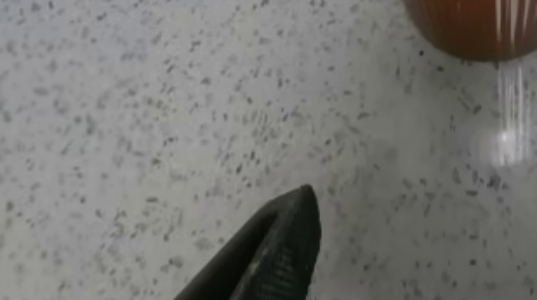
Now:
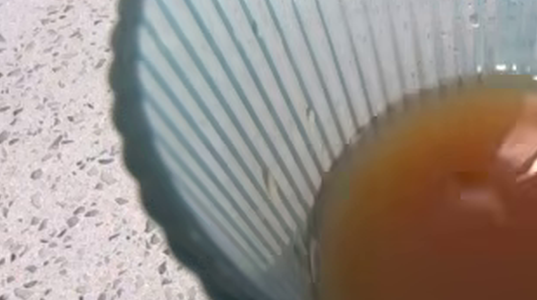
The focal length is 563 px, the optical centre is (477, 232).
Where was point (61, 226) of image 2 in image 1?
out of view
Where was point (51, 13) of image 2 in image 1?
out of view
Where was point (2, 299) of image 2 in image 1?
out of view
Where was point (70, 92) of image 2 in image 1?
out of view
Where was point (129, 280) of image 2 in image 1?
out of view
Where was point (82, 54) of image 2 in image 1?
out of view
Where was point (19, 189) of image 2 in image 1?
out of view
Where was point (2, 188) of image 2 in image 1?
out of view
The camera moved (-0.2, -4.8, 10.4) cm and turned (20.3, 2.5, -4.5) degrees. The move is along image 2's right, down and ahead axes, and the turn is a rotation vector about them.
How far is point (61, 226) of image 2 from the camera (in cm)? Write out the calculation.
In image 1: out of view, so can't triangulate
Depth ≈ 16.0 cm
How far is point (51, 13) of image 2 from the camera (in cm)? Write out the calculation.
In image 1: out of view, so can't triangulate
Depth ≈ 20.7 cm
